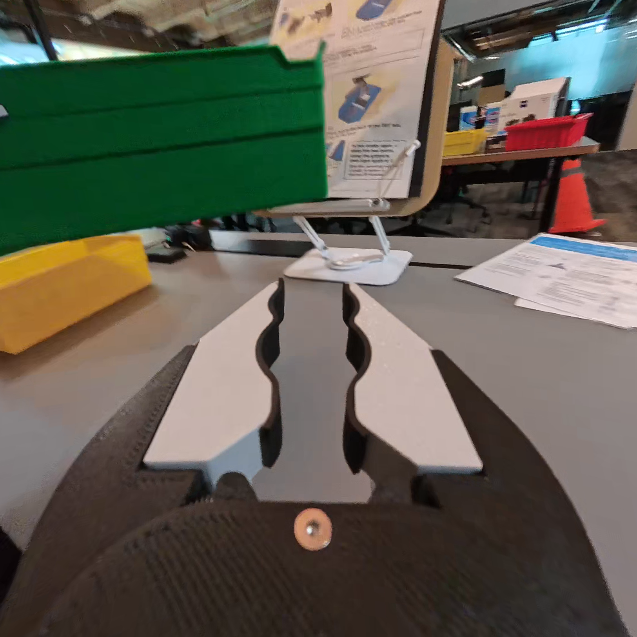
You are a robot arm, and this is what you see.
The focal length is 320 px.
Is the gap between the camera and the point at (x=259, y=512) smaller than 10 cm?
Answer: yes
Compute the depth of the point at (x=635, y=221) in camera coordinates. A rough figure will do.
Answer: 263 cm
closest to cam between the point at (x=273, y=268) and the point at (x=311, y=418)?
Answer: the point at (x=311, y=418)
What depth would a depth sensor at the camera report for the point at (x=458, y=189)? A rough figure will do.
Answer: 238 cm
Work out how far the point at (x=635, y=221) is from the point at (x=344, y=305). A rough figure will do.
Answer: 371 cm
